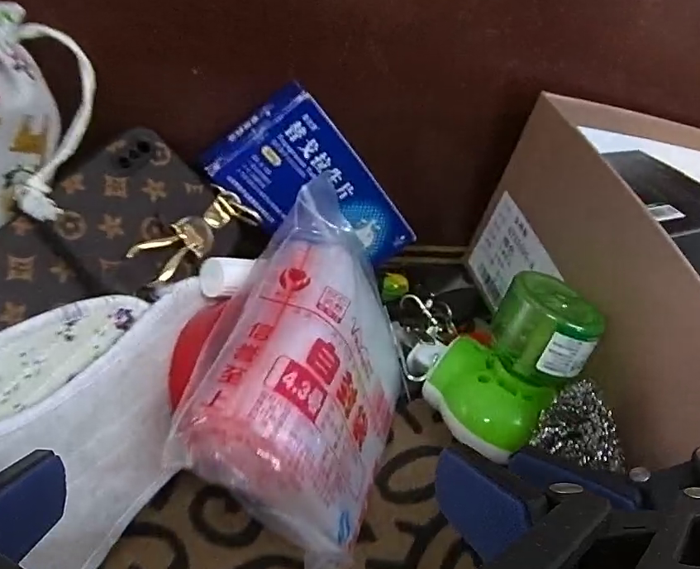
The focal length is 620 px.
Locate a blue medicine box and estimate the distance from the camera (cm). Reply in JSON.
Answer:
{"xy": [302, 166], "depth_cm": 27.5}

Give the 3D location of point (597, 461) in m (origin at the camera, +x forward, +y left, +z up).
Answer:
(0.220, -0.098, -0.067)

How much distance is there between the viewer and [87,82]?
22.5 cm

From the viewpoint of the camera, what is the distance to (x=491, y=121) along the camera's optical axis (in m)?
0.313

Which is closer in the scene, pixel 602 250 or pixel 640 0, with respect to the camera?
pixel 602 250

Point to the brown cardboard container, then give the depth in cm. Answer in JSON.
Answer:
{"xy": [666, 307], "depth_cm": 22.5}

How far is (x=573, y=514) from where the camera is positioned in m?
0.090

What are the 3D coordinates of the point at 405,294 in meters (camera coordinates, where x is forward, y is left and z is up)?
(0.336, -0.030, -0.005)

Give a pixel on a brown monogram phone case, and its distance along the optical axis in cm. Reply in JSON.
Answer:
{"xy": [71, 249], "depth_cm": 21.3}

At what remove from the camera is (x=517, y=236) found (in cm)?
31.9

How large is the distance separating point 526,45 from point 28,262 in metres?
0.251

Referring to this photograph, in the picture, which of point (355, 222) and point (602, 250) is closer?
point (602, 250)

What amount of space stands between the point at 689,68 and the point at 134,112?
0.324 metres

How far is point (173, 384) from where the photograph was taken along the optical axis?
0.217 meters

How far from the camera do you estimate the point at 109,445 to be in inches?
7.64

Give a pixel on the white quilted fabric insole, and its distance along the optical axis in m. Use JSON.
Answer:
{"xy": [25, 398], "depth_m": 0.176}

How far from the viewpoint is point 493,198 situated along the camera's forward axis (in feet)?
1.110

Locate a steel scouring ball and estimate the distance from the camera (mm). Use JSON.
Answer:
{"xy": [579, 427], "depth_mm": 227}

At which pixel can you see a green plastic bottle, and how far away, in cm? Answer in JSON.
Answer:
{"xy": [534, 348], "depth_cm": 23.8}

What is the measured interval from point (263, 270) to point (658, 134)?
26.3 centimetres

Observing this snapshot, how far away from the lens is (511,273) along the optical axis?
0.323 meters

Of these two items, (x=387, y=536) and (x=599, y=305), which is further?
(x=599, y=305)

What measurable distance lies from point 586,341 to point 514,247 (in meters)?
0.095
